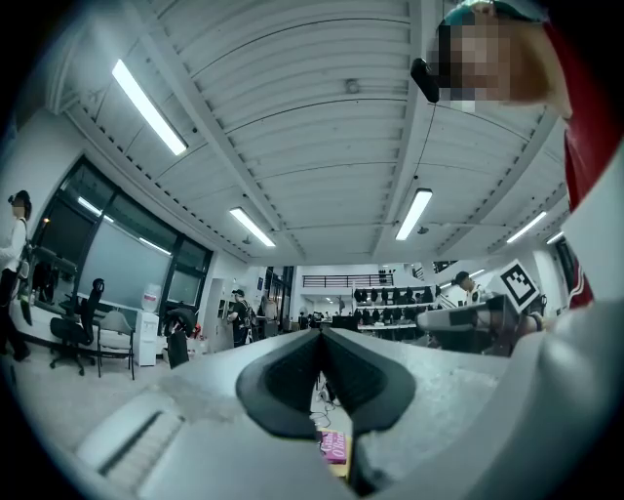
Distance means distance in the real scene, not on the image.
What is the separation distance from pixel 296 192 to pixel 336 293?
3807 millimetres

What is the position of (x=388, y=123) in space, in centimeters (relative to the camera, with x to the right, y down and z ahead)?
(70.3, -126.8, 106.8)

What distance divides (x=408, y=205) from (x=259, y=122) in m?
2.304

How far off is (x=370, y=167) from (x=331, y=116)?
2.444 ft

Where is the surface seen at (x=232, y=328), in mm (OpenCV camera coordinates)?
(-1983, 1775, 3002)

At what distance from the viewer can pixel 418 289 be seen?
276.6 cm

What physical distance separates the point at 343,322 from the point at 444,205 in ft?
8.475

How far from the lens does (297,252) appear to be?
3541 millimetres

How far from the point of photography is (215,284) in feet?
9.654

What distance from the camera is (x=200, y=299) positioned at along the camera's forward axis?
288.0 centimetres

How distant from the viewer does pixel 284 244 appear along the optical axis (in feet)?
11.552

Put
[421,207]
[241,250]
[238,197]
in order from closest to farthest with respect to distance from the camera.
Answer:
[421,207]
[238,197]
[241,250]

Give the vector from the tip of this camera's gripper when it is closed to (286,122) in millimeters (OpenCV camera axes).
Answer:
(-301, -1336, 1034)

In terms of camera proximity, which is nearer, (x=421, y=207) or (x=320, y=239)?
(x=421, y=207)

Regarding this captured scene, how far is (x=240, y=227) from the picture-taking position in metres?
2.895

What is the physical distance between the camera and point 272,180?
182.2cm

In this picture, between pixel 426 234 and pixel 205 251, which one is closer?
pixel 426 234

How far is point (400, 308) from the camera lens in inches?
106.14

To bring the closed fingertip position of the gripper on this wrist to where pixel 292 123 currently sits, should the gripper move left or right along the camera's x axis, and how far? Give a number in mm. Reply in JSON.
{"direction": "left", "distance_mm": 244}

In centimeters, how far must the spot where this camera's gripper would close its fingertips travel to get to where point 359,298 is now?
313.5

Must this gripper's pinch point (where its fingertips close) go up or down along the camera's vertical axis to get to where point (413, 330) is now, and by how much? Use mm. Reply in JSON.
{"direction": "down", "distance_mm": 1506}

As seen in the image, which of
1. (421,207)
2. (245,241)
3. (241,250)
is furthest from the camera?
(241,250)

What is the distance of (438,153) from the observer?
1.213 m

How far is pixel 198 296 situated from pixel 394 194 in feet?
14.231

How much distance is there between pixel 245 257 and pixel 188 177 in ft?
9.125

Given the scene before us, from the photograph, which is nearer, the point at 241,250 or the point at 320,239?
the point at 320,239

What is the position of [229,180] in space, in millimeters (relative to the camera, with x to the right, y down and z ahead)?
(-1228, -1046, 1788)
